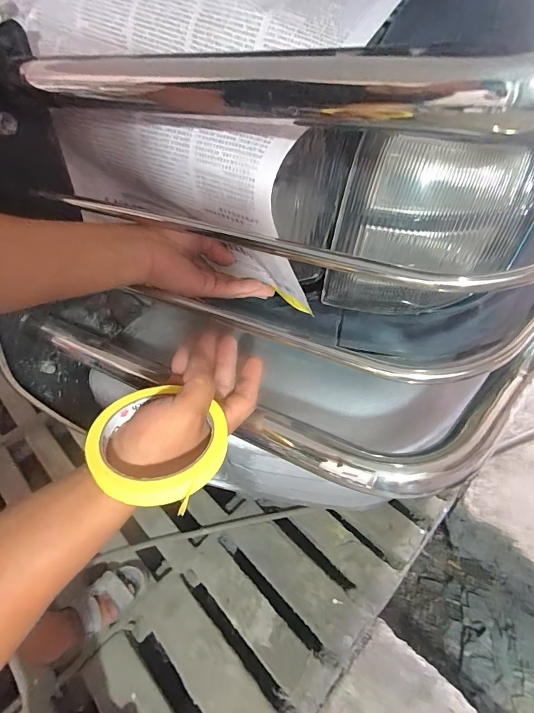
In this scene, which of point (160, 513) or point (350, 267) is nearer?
point (350, 267)

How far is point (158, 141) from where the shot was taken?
1.070 feet

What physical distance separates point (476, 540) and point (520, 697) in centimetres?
36.3

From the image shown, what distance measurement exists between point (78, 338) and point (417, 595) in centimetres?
120.7

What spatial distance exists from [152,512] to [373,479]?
3.181ft

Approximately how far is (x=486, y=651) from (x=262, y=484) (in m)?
1.034

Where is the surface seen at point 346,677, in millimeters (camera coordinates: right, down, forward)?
(173, 693, 828)

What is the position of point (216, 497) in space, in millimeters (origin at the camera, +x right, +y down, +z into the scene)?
(-151, 421, 1145)

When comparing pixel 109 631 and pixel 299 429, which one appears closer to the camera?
pixel 299 429

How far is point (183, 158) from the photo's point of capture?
12.42 inches

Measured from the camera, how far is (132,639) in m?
0.913

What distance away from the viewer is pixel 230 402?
323 mm

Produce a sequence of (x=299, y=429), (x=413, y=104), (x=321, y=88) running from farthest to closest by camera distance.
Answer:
1. (x=299, y=429)
2. (x=321, y=88)
3. (x=413, y=104)

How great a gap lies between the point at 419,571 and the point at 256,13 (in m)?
1.371

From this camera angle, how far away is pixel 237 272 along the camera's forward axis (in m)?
0.432

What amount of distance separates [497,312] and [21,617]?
18.27 inches

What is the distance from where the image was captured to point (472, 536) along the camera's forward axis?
3.598 feet

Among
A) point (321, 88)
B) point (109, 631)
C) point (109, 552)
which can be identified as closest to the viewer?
point (321, 88)

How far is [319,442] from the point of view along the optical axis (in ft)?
1.060

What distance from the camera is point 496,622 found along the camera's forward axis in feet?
3.520

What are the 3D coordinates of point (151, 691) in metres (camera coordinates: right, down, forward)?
(-0.255, 0.742, 0.850)

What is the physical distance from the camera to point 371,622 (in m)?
0.901

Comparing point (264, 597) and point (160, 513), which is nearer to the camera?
point (264, 597)
